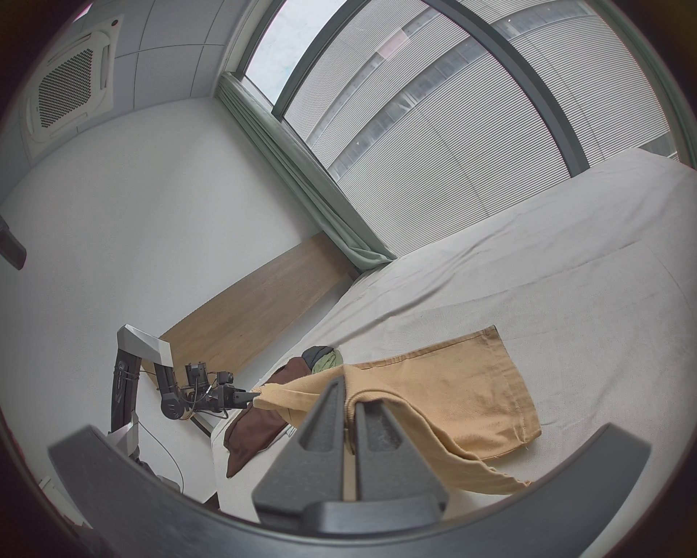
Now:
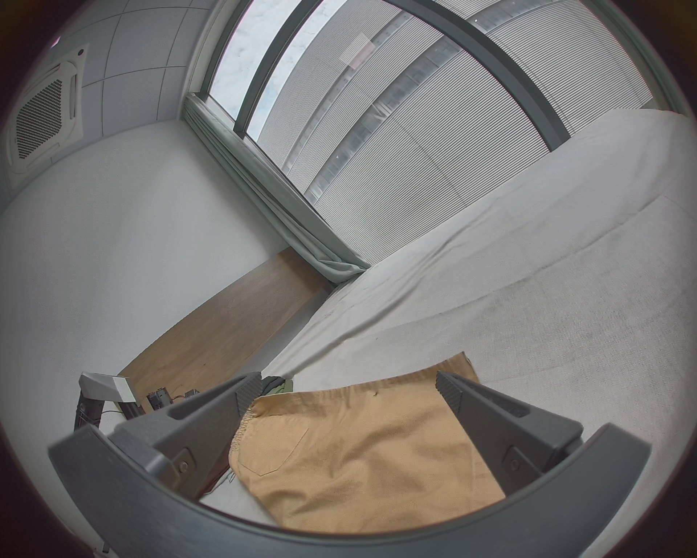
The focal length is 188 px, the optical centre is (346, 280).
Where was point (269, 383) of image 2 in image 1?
[319, 351]
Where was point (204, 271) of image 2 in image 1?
[243, 248]
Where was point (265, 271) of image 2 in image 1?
[298, 253]
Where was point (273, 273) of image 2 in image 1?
[305, 255]
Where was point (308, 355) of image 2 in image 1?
[350, 329]
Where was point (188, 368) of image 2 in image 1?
[225, 338]
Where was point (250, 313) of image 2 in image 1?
[285, 291]
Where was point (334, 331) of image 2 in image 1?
[374, 311]
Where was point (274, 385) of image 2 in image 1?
[324, 352]
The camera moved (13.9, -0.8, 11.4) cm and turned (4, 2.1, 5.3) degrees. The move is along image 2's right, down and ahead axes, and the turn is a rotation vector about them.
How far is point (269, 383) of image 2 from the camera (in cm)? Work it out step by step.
Match in image 1: (319, 351)
Lens distortion: too large to triangulate
Estimated depth ≈ 50.4 cm
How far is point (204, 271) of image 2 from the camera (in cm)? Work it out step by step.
Match in image 1: (243, 248)
Lens distortion: too large to triangulate
Estimated depth ≈ 95.7 cm
